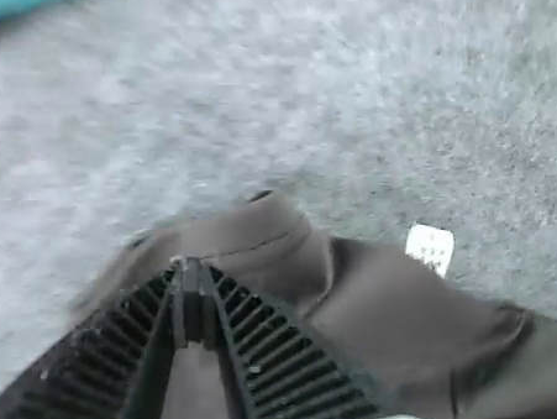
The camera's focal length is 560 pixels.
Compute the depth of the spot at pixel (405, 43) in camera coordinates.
~17.9 cm

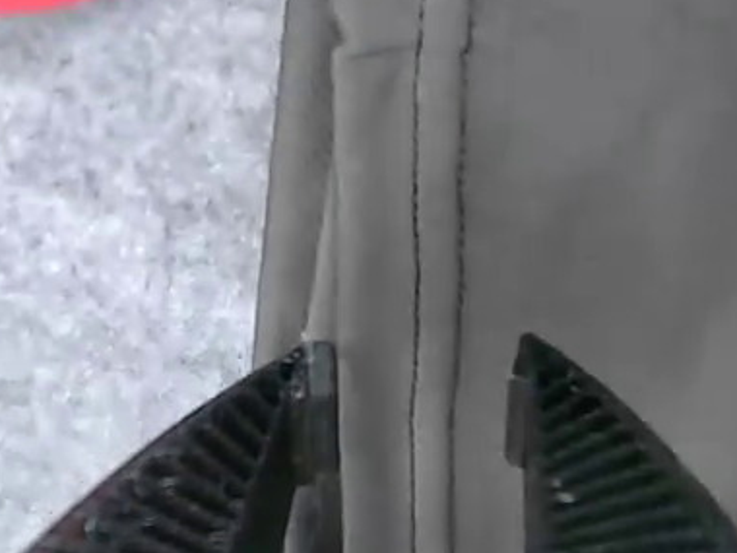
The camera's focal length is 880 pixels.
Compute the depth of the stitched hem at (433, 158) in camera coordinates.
~12.6 cm

